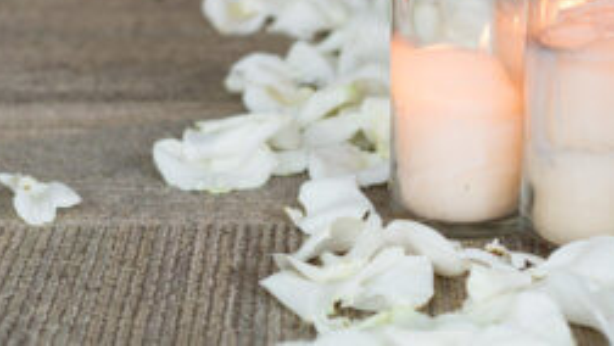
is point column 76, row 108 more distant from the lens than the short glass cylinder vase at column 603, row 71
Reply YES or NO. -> YES.
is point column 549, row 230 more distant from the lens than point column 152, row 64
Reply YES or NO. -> NO.
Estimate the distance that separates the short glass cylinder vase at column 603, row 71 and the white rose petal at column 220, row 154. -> Approx. 0.30m.
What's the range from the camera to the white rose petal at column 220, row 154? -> Approx. 1.44m.
